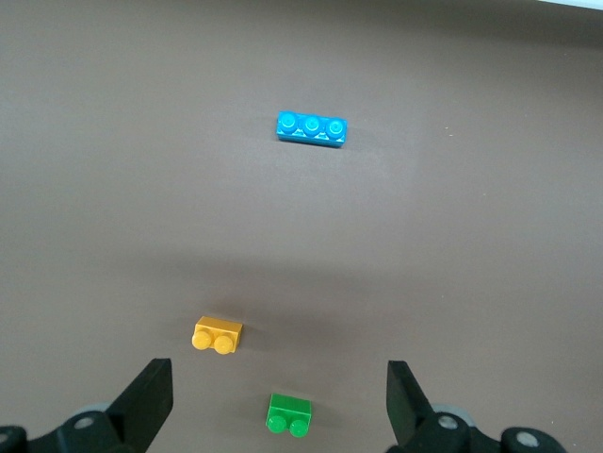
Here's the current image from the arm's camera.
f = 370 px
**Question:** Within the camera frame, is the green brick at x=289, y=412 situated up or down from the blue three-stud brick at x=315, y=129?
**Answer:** Down

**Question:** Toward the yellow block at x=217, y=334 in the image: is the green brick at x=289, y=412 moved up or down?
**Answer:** Up

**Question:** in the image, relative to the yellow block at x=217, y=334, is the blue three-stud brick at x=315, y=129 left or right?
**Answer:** Right

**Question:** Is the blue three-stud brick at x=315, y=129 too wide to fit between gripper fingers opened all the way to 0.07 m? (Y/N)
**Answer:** N

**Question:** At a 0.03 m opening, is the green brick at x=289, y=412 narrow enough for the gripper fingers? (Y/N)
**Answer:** N

